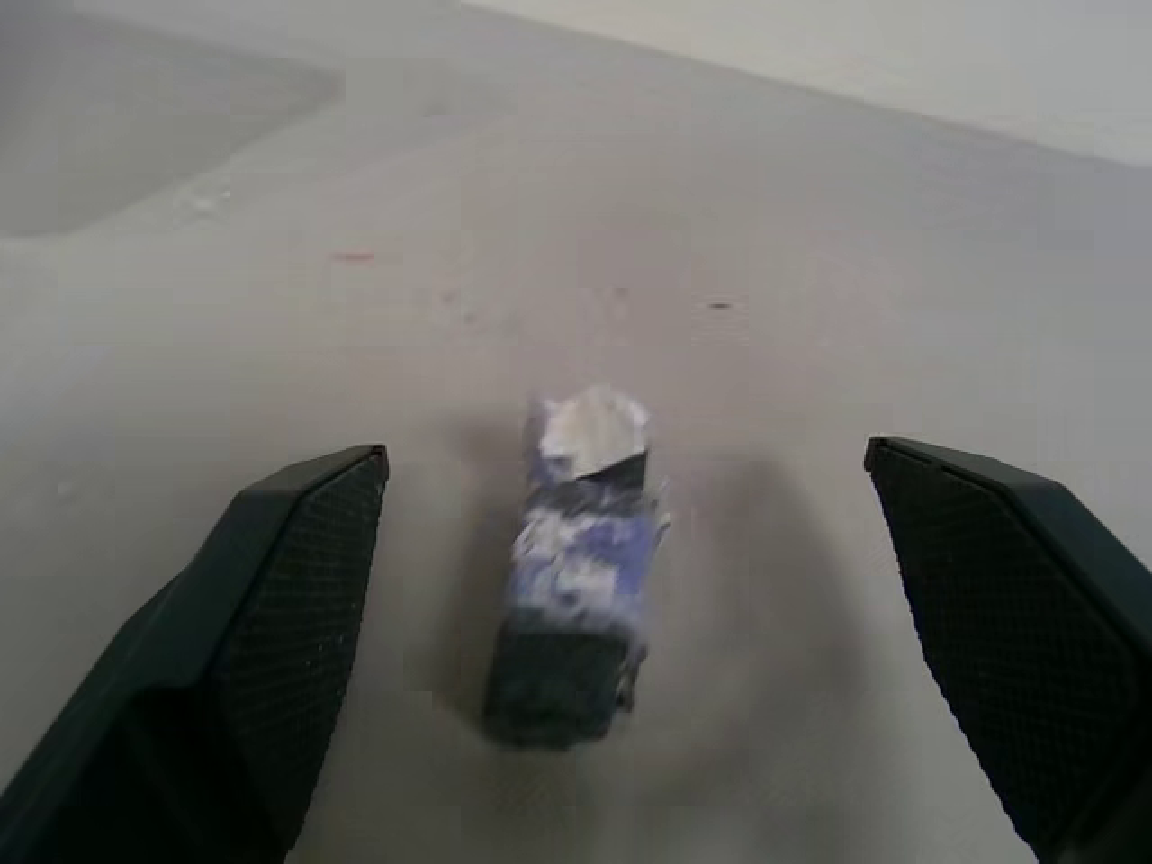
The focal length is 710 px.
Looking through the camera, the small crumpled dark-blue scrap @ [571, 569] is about 8.5 cm away.
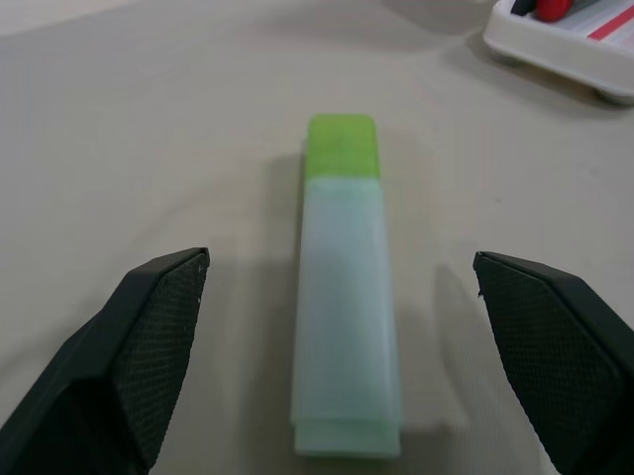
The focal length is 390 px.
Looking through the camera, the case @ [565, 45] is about 16.7 cm away.
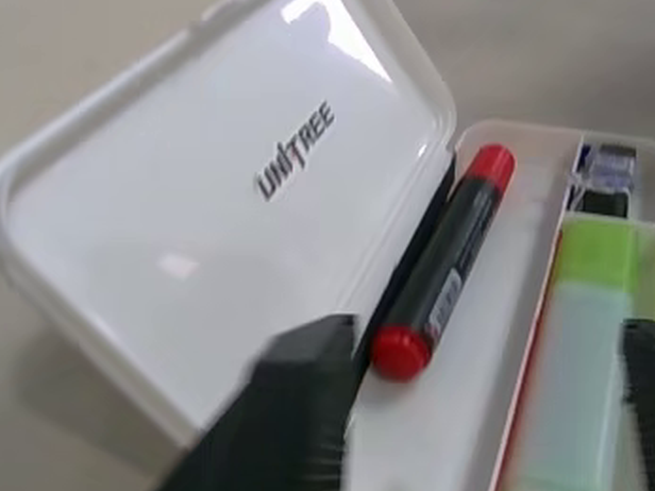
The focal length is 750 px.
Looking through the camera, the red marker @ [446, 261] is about 22.9 cm away.
